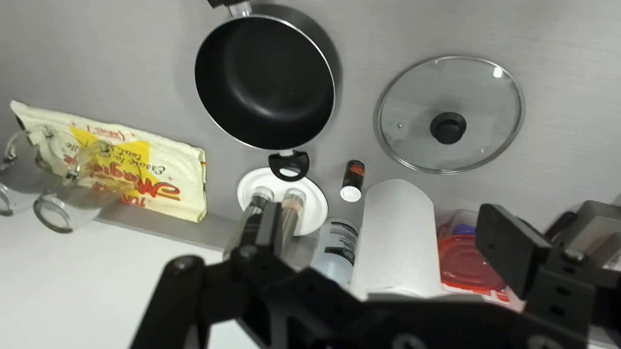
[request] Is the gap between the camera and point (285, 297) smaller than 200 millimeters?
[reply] yes
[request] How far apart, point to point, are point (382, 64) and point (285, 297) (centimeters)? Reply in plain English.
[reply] Point (382, 64) and point (285, 297) are 59.6 centimeters apart.
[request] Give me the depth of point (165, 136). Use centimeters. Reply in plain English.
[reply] The depth of point (165, 136) is 84.4 centimeters.
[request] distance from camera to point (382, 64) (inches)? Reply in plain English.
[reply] Relative to the camera, point (382, 64) sits at a depth of 24.6 inches.
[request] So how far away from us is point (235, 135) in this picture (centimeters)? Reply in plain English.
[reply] From the viewpoint of this photo, point (235, 135) is 67.0 centimeters away.
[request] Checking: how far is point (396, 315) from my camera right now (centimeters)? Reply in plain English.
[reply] Along the camera's viewing axis, point (396, 315) is 8.5 centimeters out.
